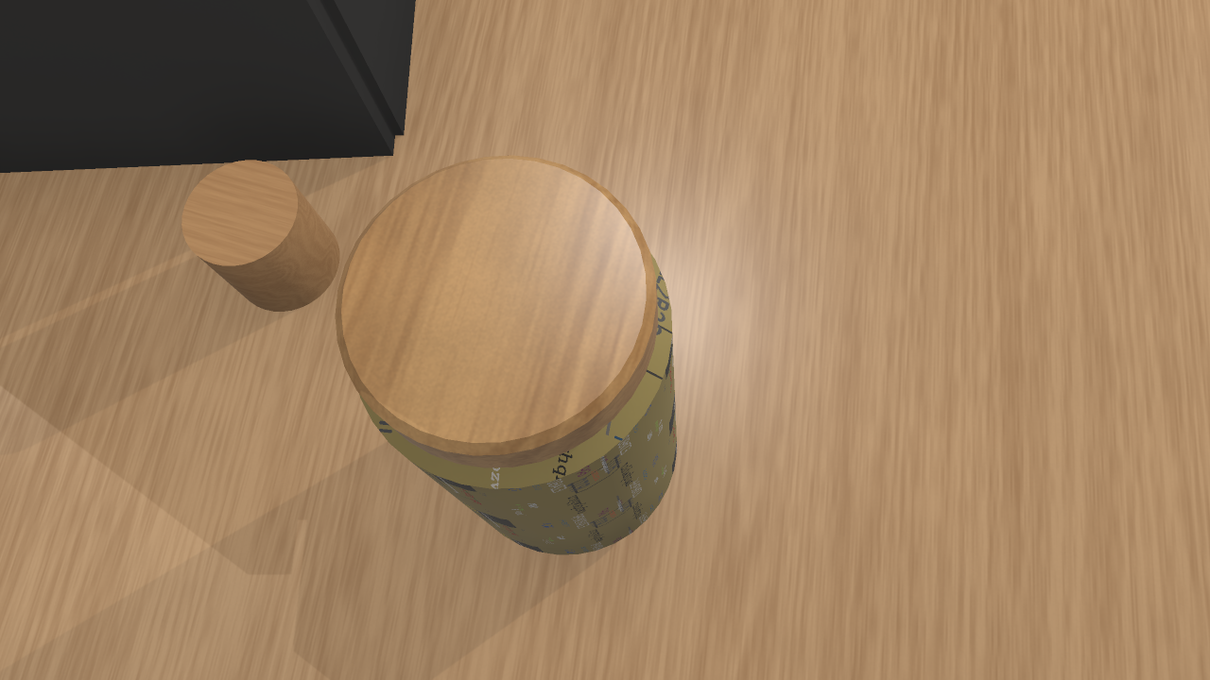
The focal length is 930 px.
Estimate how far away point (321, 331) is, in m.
0.337
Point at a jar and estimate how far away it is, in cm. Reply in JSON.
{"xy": [517, 348], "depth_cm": 18.4}
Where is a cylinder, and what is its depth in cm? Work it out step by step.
Location: (261, 235)
Edge pixels: (204, 178), (321, 294)
Size in pixels = √((321 − 204)² + (294 − 178)²) = 165 px
True size ≈ 5.5 cm
Distance = focal length × true size ÷ size in pixels = 930 × 5.5 ÷ 165 = 31.0 cm
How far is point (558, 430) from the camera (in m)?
0.178
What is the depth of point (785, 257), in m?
0.332
